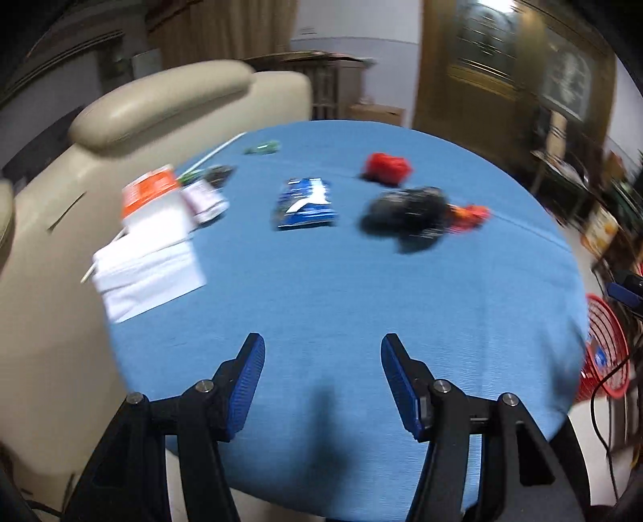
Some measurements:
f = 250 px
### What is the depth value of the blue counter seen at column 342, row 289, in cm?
The camera sees the blue counter seen at column 342, row 289 at a depth of 24.0 centimetres.

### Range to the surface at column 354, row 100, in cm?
In camera coordinates, the surface at column 354, row 100 has a depth of 187.5 centimetres.

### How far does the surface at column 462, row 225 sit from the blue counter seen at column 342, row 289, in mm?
The segment joining the blue counter seen at column 342, row 289 and the surface at column 462, row 225 has a length of 208 millimetres.

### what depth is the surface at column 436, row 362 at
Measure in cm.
Along the camera's viewing axis, the surface at column 436, row 362 is 18.7 centimetres out.

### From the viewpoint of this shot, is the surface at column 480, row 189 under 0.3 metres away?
no

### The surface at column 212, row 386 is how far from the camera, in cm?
From where the picture was taken, the surface at column 212, row 386 is about 7.3 centimetres away.

